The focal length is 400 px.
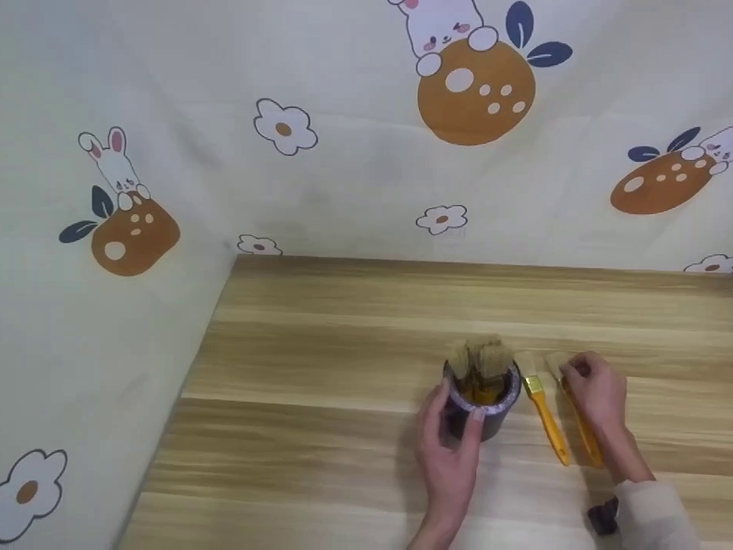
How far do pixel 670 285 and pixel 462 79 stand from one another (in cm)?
59.3

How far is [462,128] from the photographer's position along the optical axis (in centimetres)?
47.9

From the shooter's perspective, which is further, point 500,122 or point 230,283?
point 230,283

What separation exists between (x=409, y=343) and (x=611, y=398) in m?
0.320

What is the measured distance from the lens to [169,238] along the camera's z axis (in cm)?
62.1

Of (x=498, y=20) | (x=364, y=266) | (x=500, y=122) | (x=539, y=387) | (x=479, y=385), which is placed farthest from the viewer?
(x=364, y=266)

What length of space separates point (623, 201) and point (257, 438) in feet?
2.208

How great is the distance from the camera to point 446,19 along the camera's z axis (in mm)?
390

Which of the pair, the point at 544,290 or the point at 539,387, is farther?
the point at 544,290

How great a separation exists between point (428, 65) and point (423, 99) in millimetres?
41

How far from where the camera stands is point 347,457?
603mm

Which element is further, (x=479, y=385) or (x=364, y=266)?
(x=364, y=266)

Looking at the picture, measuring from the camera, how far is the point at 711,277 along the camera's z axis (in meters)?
0.708

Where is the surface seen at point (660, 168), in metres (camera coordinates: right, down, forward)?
(0.410, -0.148, 0.523)

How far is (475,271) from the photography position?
771mm

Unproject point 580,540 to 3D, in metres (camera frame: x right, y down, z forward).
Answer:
(0.281, 0.348, 0.504)

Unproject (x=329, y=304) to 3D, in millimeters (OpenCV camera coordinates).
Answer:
(-69, 55, 761)

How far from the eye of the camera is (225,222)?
0.756 m

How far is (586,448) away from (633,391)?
5.02 inches

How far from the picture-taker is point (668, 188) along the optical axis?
0.554 metres

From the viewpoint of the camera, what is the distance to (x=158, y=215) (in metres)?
0.587

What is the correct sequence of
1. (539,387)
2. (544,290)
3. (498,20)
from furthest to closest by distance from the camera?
(544,290) → (539,387) → (498,20)

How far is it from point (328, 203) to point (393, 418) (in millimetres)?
365
